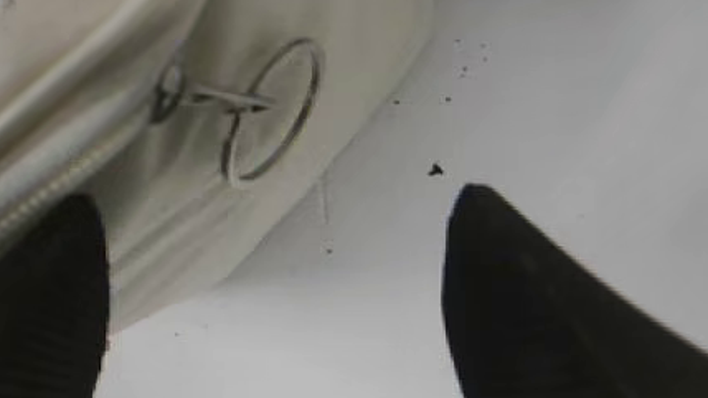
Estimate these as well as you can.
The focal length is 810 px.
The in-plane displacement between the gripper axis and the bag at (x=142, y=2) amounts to 18 millimeters left and 38 millimeters up.
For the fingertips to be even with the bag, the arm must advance 6 millimeters.
